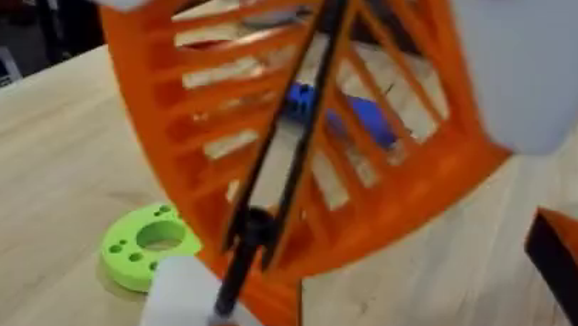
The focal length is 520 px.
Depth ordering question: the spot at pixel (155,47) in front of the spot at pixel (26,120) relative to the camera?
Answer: Yes.
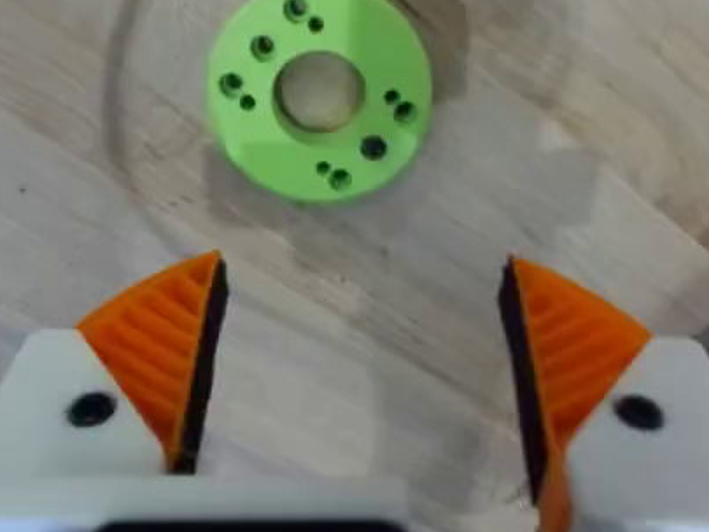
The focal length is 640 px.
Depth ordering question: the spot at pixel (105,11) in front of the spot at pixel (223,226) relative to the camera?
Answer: Yes.
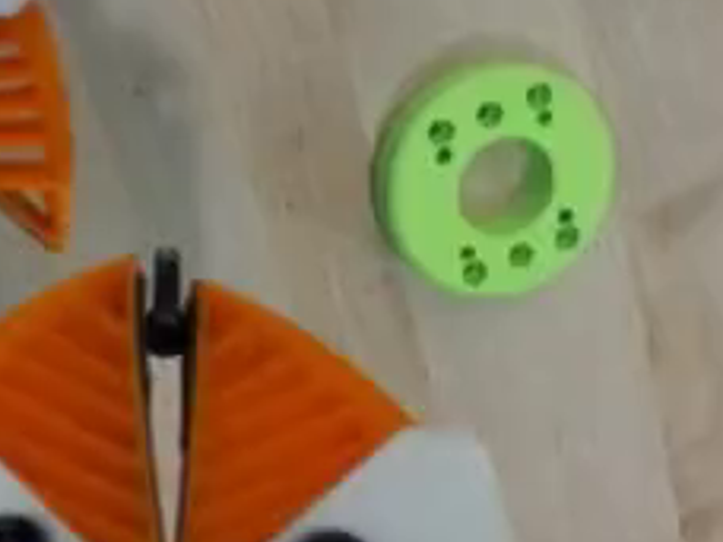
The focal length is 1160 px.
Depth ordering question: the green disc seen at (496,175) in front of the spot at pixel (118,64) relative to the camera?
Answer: No.
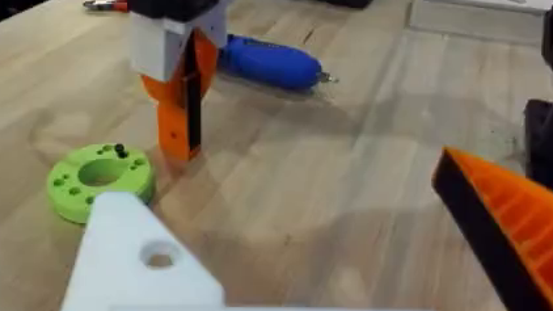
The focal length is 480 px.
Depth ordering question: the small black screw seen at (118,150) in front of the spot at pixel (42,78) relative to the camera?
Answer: Yes.
